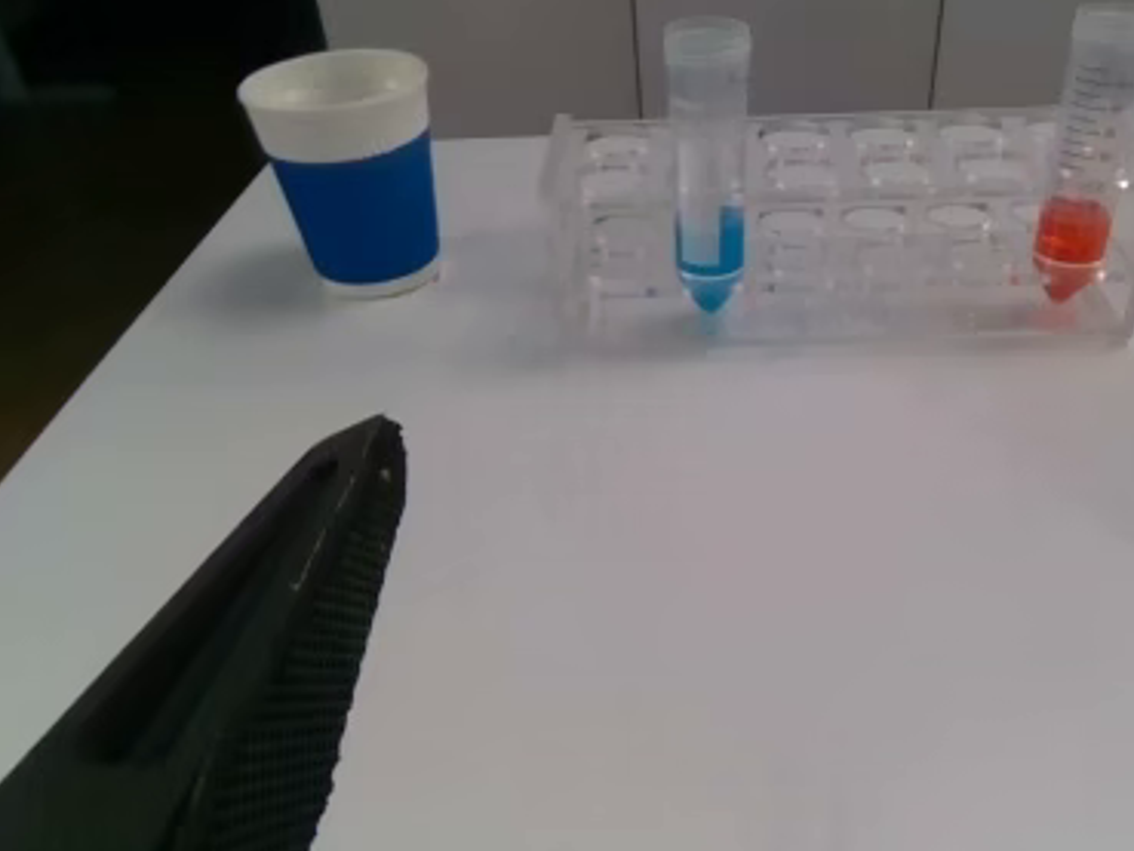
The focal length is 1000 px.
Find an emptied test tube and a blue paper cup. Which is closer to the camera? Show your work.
Emptied test tube: at (711, 44), depth ≈ 35.6 cm
Blue paper cup: at (370, 228), depth ≈ 43.5 cm
Compare the depths: 35.6 < 43.5
Closer to the camera: emptied test tube
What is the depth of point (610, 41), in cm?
131.3
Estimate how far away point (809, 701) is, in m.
0.28
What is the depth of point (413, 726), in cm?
27.7
